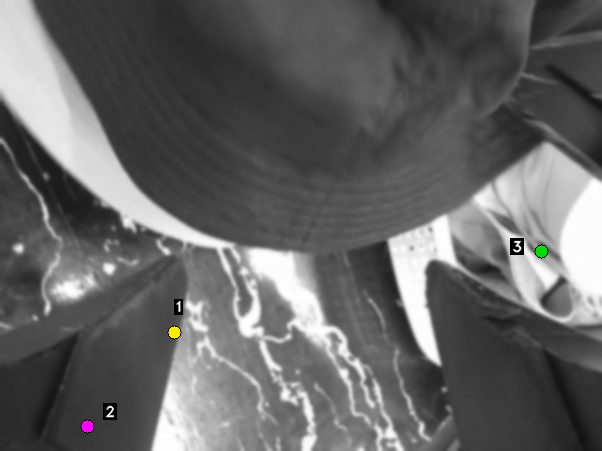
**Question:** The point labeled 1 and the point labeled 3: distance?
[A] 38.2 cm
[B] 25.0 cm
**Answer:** A

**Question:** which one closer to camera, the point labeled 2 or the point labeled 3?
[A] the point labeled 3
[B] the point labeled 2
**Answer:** B

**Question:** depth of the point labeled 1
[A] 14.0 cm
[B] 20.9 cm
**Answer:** A

